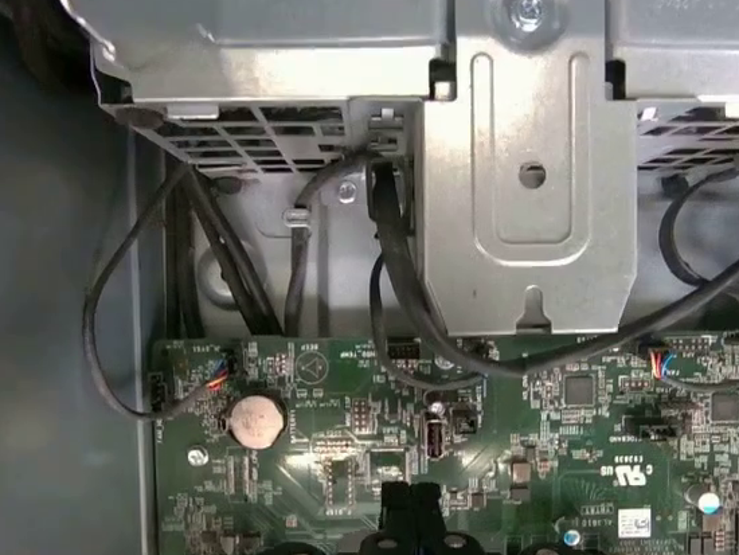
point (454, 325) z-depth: 11.9 centimeters
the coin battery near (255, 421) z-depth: 19.4 centimeters
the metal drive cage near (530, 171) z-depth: 12.0 centimeters
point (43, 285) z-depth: 13.9 centimeters
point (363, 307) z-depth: 21.5 centimeters
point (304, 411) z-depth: 20.1 centimeters
